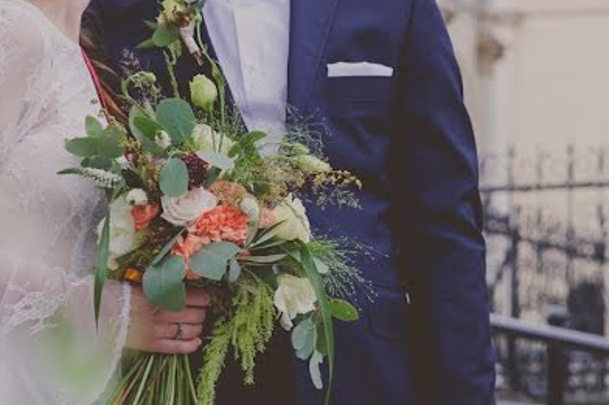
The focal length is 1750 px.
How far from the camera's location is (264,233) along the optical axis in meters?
2.57

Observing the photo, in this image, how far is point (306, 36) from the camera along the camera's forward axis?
287cm

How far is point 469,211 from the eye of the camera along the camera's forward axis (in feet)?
9.50

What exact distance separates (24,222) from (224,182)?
1.08 ft

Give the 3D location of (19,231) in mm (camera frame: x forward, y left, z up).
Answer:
(2658, 432, -45)

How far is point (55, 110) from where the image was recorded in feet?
8.92

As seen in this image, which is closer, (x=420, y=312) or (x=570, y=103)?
(x=420, y=312)

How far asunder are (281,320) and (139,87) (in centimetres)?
48

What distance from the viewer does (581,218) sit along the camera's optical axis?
21.3 m

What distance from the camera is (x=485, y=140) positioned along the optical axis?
18.9 m

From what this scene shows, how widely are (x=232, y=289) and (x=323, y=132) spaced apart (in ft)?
1.21

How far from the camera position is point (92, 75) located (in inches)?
110

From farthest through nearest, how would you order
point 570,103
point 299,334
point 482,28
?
point 570,103, point 482,28, point 299,334

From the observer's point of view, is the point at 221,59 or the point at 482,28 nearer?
the point at 221,59

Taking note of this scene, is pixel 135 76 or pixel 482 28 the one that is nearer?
pixel 135 76

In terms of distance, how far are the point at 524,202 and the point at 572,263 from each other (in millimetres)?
5512

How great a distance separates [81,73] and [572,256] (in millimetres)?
12879

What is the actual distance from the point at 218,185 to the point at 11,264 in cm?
32

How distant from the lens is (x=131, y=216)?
2527mm

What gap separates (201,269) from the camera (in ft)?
8.03

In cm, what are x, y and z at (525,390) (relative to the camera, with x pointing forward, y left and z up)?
(1051, -132, -112)

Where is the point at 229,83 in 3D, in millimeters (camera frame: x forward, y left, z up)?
(2878, 124, 197)

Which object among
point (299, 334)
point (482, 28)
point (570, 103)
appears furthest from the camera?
point (570, 103)
